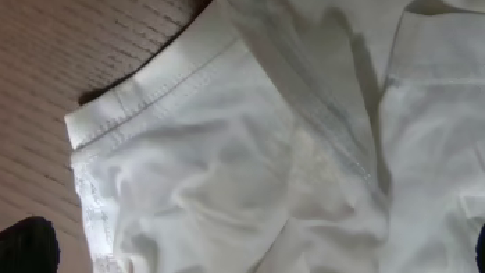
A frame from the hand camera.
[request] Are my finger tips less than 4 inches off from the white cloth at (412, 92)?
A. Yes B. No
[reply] A.
